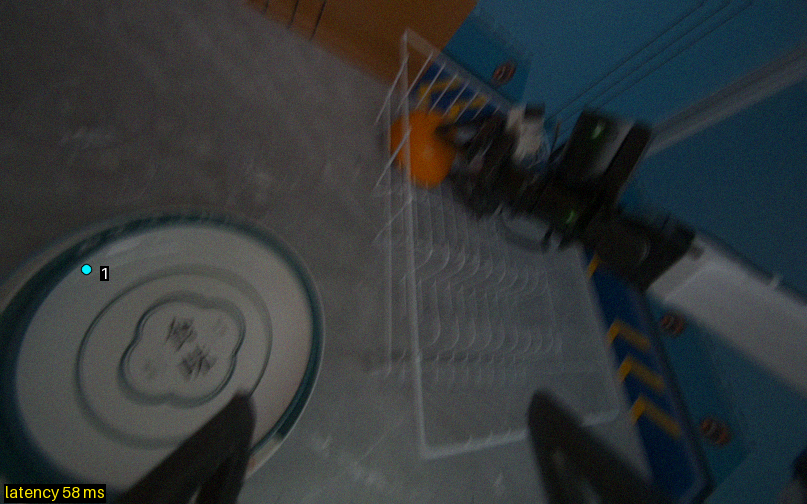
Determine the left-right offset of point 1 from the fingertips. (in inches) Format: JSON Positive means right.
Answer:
{"right_in": -8.2}
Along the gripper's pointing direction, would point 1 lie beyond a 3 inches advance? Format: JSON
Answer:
{"value": true}
